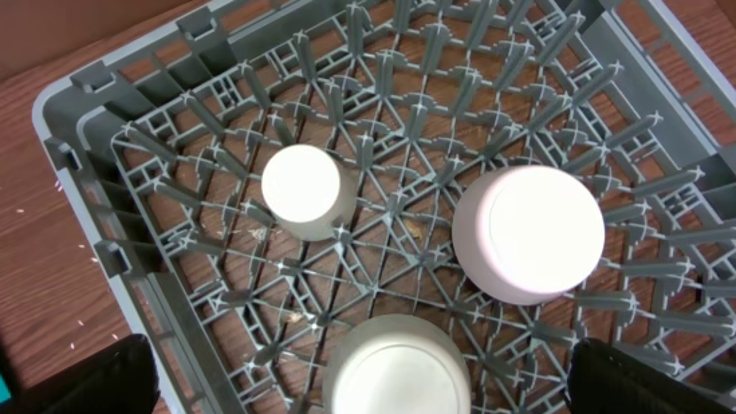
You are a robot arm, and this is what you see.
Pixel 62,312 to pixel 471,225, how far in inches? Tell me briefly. The segment joining pixel 62,312 and pixel 471,225 has a length of 15.3 in.
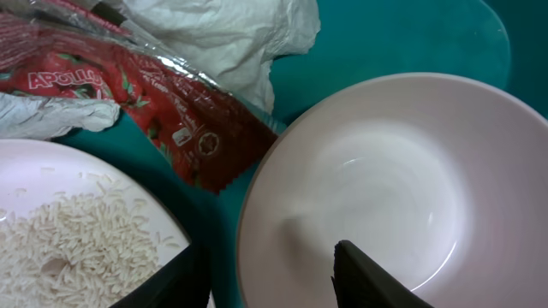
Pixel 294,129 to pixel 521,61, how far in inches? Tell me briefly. The segment joining pixel 294,129 and pixel 521,61 has a length of 4.7 in.
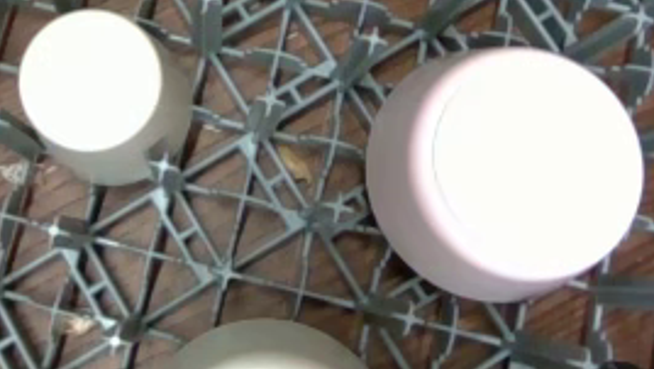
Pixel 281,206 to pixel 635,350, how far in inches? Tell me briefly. The segment joining pixel 281,206 and pixel 635,350 has a length of 7.6 in.
